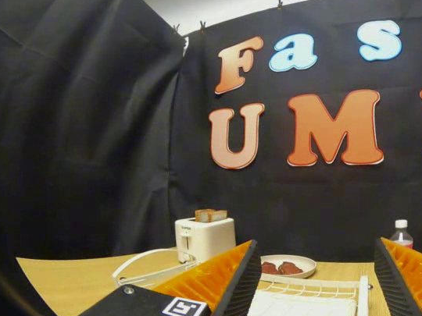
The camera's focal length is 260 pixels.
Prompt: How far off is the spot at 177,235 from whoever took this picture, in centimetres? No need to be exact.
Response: Looks like 72 cm.

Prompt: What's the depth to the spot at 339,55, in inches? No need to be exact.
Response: It's 33 in away.

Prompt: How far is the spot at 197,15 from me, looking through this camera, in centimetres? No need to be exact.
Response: That's 152 cm.

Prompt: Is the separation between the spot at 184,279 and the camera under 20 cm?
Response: yes

